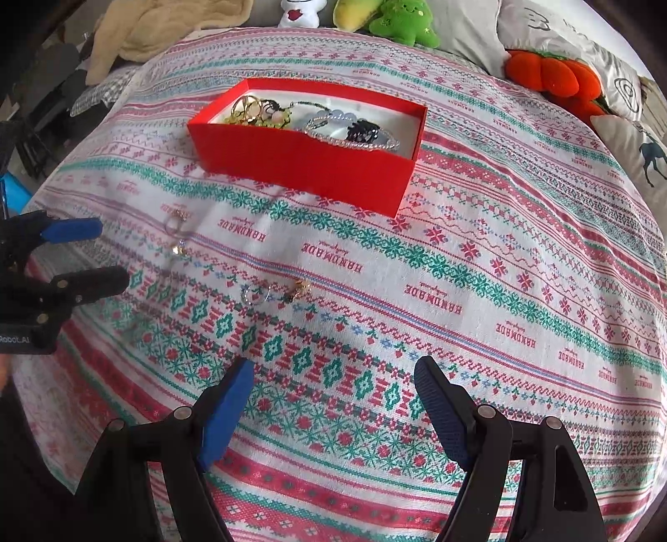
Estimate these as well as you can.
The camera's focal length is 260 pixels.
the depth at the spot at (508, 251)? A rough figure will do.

Approximately 18 cm.

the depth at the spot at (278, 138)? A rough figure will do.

Approximately 15 cm.

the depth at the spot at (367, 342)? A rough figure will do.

Approximately 15 cm.

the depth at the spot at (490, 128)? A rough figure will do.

Approximately 25 cm.

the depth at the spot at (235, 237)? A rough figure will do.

Approximately 17 cm.

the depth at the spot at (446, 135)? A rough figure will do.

Approximately 22 cm.

